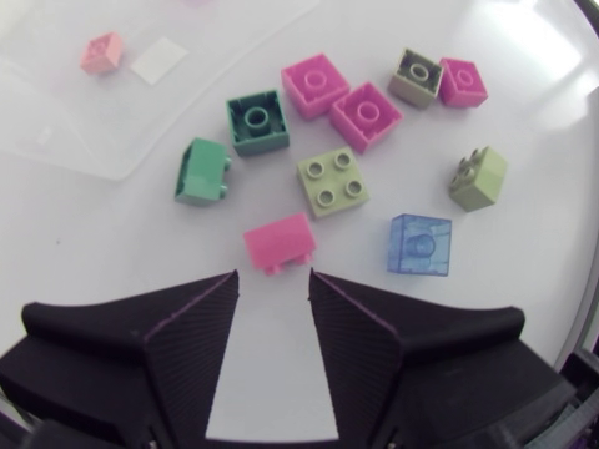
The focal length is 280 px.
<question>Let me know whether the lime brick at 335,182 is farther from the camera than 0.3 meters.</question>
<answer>No</answer>
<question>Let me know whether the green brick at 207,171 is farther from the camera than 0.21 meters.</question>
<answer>No</answer>
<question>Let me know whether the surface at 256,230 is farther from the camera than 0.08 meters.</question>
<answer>Yes</answer>
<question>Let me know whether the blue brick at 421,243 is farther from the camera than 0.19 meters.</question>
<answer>No</answer>
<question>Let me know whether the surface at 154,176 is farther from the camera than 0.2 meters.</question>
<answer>No</answer>
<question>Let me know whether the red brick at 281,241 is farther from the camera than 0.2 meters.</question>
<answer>No</answer>
